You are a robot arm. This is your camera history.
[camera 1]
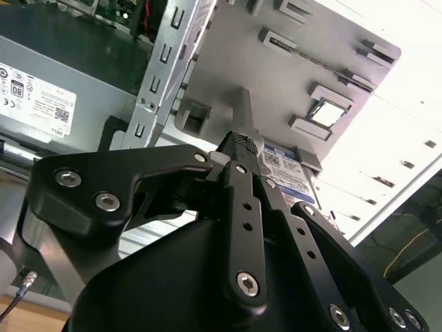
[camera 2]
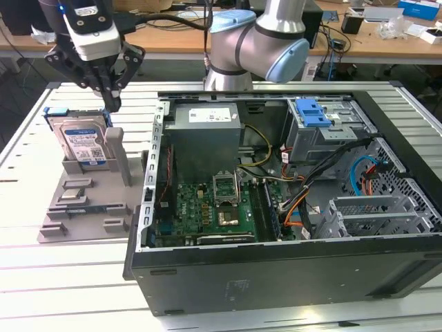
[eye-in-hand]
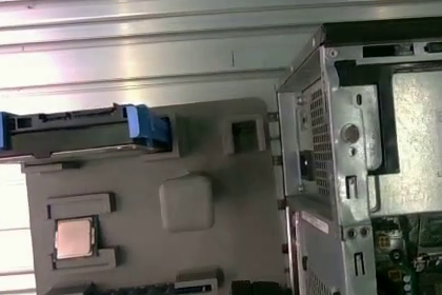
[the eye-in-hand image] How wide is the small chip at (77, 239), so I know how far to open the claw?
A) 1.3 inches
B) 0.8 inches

A) 1.3 inches

